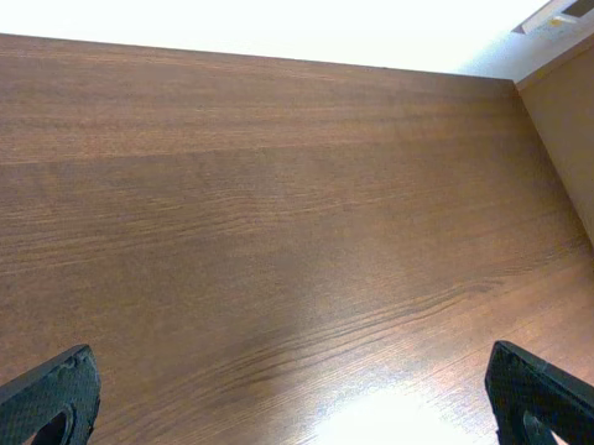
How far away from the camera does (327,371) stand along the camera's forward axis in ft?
1.493

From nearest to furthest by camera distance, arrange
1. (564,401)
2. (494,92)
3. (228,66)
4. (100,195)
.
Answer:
(564,401), (100,195), (228,66), (494,92)

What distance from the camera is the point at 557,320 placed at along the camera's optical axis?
2.352 feet

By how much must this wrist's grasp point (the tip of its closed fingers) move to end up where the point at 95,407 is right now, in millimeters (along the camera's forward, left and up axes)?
(1, 47, -11)

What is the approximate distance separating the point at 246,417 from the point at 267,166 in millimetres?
289

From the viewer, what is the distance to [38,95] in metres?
0.399

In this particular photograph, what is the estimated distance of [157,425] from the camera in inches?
13.93

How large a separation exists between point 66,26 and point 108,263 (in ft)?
0.855

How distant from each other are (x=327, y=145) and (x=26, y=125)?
0.362 m

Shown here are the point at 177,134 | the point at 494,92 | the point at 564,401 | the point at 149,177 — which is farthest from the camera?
the point at 494,92

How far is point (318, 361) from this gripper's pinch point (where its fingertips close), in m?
0.380

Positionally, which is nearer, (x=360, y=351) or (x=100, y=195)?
(x=100, y=195)

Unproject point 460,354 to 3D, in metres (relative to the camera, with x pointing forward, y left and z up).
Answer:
(0.568, -0.233, -0.187)

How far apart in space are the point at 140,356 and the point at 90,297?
7.0cm

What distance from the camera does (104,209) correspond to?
39.4cm

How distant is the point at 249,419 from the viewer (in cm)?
39.5

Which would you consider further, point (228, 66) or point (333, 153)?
point (333, 153)

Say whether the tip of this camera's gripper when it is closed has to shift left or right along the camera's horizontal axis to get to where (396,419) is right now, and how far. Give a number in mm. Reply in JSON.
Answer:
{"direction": "right", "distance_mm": 121}

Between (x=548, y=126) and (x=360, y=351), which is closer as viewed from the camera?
(x=360, y=351)

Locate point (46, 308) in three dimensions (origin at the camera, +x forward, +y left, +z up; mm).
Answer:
(342, 216, -74)

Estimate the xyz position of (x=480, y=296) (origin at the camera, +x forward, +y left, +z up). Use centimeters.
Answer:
(63.2, -29.0, -11.6)

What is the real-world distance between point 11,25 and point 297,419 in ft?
1.637

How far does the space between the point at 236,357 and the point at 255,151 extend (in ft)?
0.821

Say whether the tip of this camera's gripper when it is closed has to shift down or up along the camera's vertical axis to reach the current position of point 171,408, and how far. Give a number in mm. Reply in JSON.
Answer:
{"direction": "down", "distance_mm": 136}

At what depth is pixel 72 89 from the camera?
41.9 centimetres

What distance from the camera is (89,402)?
0.092m

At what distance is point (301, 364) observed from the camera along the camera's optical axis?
1.452ft
